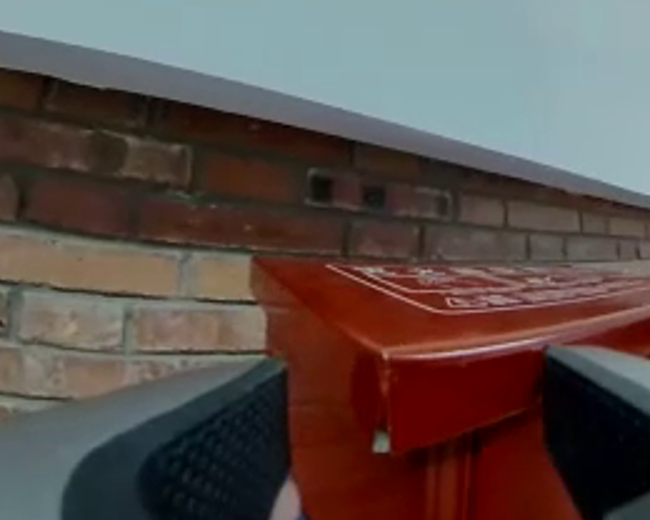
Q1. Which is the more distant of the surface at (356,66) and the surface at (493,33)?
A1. I'd go with the surface at (493,33).

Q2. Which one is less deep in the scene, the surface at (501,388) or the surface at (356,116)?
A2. The closer one is the surface at (501,388).

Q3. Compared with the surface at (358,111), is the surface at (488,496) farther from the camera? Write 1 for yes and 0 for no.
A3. 0

